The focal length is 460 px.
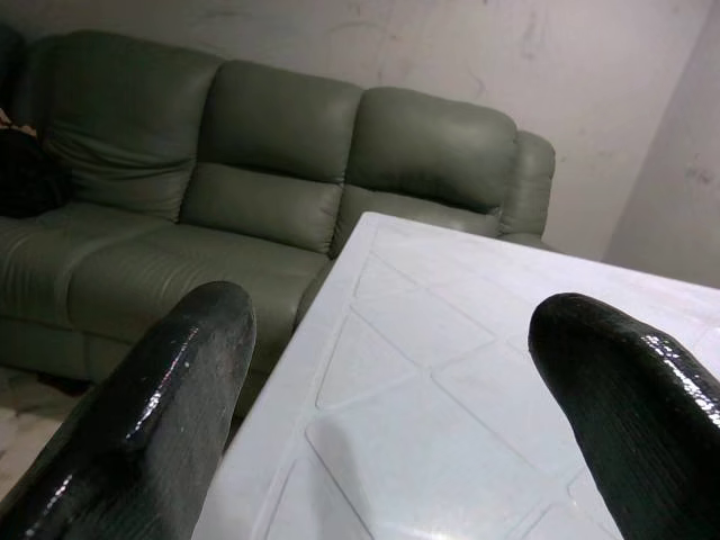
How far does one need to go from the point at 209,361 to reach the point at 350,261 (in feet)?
1.493

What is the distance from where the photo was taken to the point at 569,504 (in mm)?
241

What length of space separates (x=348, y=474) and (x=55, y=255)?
0.972m

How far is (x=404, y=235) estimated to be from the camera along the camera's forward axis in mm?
688

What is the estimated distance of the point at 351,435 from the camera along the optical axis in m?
0.256

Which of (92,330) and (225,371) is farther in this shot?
(92,330)

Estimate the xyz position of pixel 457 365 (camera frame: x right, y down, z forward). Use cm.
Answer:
(6.9, 7.3, 35.5)

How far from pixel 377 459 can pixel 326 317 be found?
0.520 ft

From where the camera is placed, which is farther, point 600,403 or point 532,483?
point 532,483

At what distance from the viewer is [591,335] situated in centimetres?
8.1

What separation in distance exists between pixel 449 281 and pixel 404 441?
29.7 centimetres

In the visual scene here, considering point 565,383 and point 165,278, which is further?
point 165,278

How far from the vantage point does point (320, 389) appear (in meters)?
0.290

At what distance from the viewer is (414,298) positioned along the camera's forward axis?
46.4 cm

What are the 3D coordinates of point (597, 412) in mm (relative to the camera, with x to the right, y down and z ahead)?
(40, 25, 79)

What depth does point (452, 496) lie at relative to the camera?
9.03 inches

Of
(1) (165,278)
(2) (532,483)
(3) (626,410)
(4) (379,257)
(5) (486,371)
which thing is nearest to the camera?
(3) (626,410)

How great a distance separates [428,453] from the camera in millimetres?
255

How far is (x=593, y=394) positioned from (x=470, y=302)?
0.412 meters

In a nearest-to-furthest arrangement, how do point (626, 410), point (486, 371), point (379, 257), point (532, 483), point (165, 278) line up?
point (626, 410)
point (532, 483)
point (486, 371)
point (379, 257)
point (165, 278)

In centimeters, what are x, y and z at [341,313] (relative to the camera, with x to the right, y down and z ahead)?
(-2.4, 3.7, 39.9)

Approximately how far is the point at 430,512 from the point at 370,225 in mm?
518

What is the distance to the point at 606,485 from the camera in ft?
0.253
